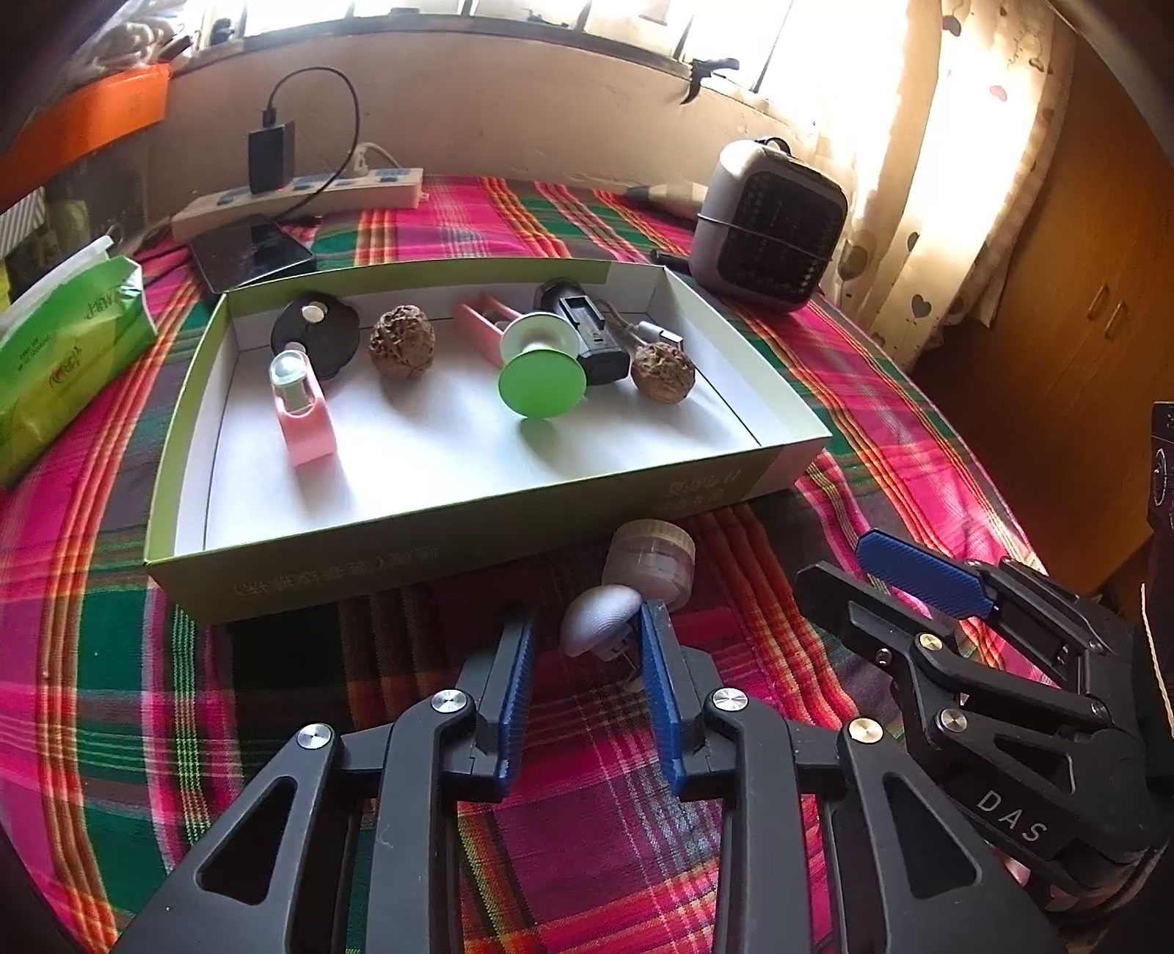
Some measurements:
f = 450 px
If the green suction disc seen at 544,382 slid steadily leftward across the picture while the black round fob seen at 315,319 stayed put, would their side-to-side gap shrink at first?
Yes
If this image were shown on a transparent display and viewed from its front, is the green suction disc seen at 544,382 to the left or right of the black round fob seen at 315,319?
Right
